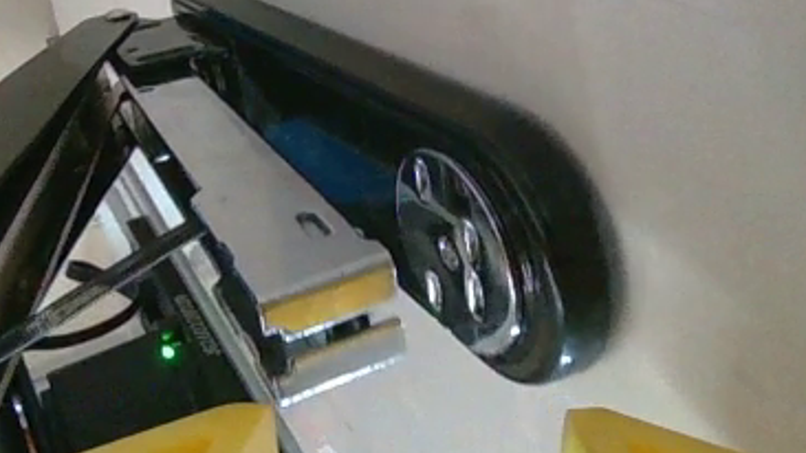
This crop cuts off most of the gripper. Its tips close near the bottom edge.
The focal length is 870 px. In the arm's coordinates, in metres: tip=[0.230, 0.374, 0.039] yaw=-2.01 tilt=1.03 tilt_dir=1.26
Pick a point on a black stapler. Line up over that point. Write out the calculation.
Black stapler: pixel (467, 247)
Where the gripper would land: (548, 381)
Gap right in the image ≈ -0.014 m
Gap up in the image ≈ 0.012 m
Image right, in the arm's axes = (cos(yaw), sin(yaw)) = (cos(-2.01), sin(-2.01)) = (-0.425, -0.905)
Image up, in the arm's axes = (-sin(yaw), cos(yaw)) = (0.905, -0.425)
Move = gap right * image right + gap up * image up = -0.014 * (-0.425, -0.905) + 0.012 * (0.905, -0.425) = (0.017, 0.008) m
Goal = tip + move = (0.230, 0.374) + (0.017, 0.008) = (0.247, 0.382) m
Length of the move = sqrt(0.017^2 + 0.008^2) = 0.019 m
Lined up already (within 0.02 m)? 0.019 < 0.02, so yes
